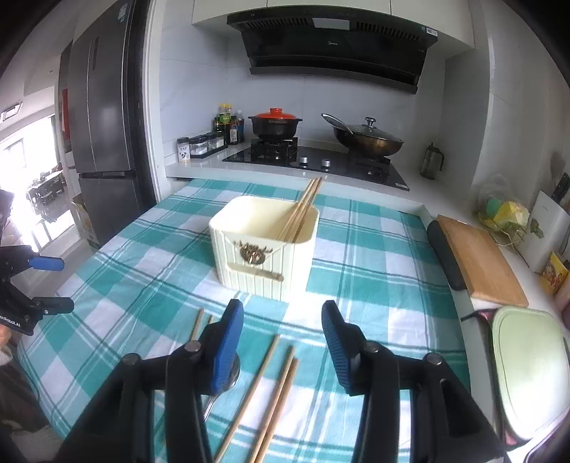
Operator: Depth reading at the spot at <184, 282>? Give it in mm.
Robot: 391mm from the camera.
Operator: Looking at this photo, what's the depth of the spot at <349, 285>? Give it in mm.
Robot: It's roughly 400mm from the lens.
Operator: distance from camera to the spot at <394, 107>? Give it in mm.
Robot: 884mm.
